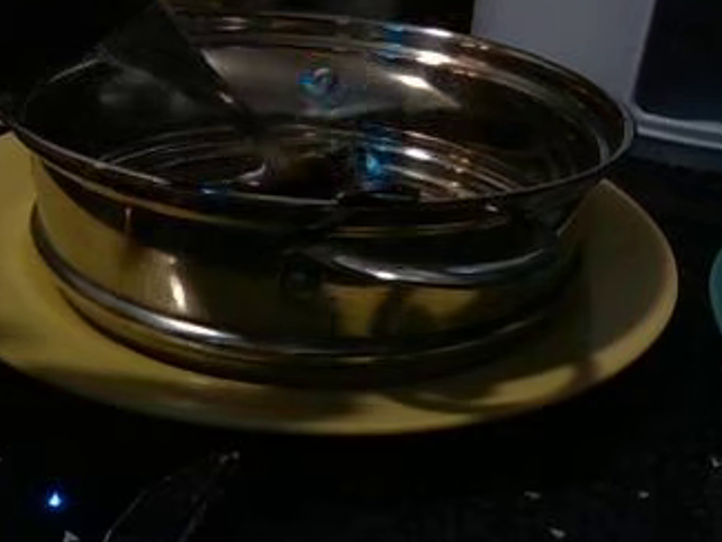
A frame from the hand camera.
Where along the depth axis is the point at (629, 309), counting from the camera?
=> approximately 23.8 centimeters
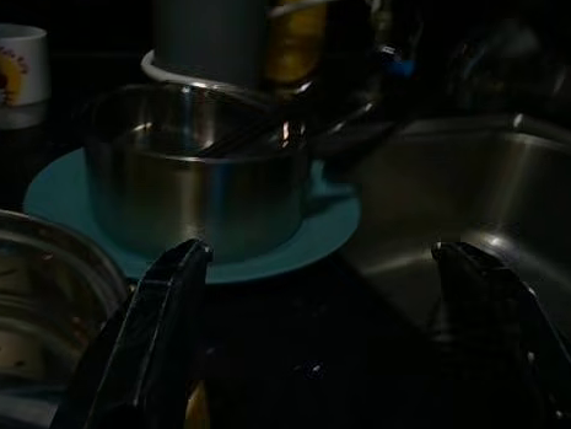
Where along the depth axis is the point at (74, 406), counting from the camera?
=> approximately 6.7 centimeters
